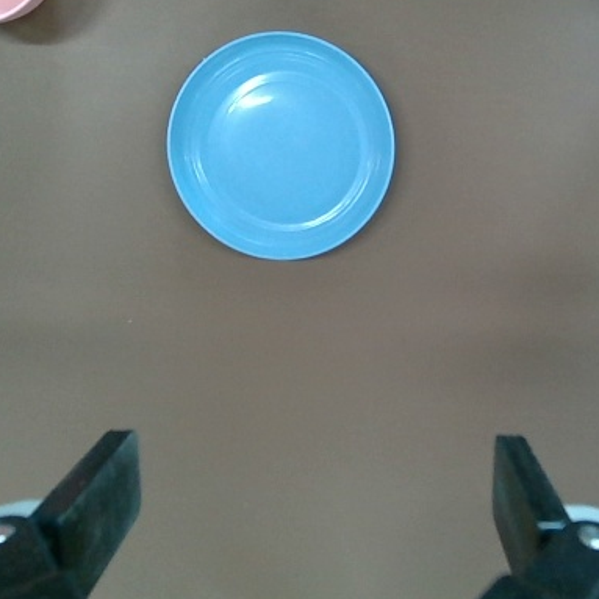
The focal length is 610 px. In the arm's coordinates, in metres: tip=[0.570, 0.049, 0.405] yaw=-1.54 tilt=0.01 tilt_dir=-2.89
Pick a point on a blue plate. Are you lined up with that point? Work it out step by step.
Blue plate: at (282, 143)
Where the gripper would land: (344, 239)
Error right in the picture: about -0.054 m
Error up in the picture: about 0.088 m
Picture right, in the arm's axes = (cos(yaw), sin(yaw)) = (cos(-1.54), sin(-1.54)) = (0.031, -1.000)
Picture up, in the arm's axes = (-sin(yaw), cos(yaw)) = (1.000, 0.031)
Move = error right * picture right + error up * picture up = -0.054 * (0.031, -1.000) + 0.088 * (1.000, 0.031) = (0.086, 0.057) m
Target = tip + move = (0.570, 0.049) + (0.086, 0.057) = (0.656, 0.106) m
Length of the move = sqrt(0.086^2 + 0.057^2) = 0.103 m
Lined up (within 0.02 m)? 0.103 >= 0.02, so no
